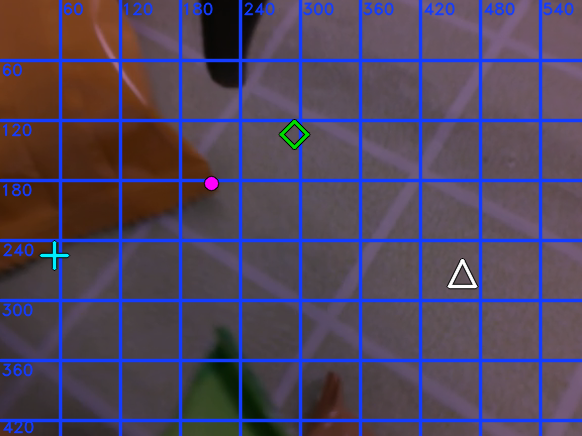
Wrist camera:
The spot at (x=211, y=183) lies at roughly 14.4 cm from the camera.
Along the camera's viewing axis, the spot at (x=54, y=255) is 14.5 cm out.
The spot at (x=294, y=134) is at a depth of 14.8 cm.
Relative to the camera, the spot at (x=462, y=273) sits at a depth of 13.2 cm.
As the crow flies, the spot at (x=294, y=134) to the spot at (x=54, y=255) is 6.3 cm.
